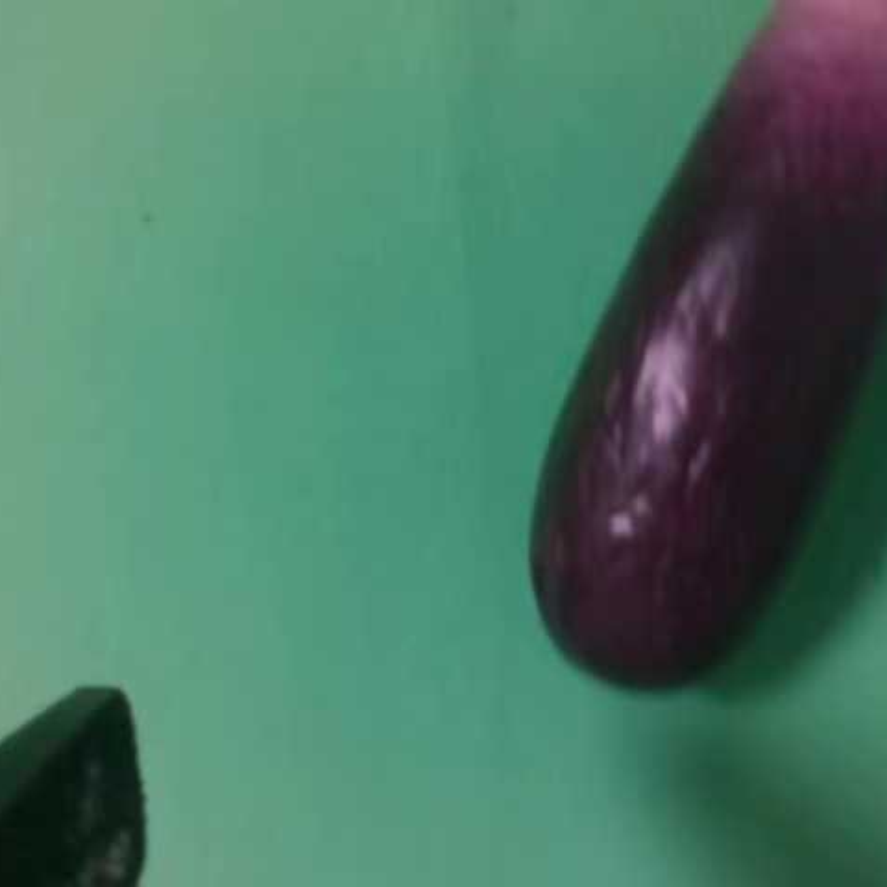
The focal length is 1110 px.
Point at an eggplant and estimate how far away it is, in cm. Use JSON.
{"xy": [714, 388], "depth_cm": 16.1}
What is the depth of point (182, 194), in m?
0.215
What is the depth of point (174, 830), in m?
0.220
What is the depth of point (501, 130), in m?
0.202
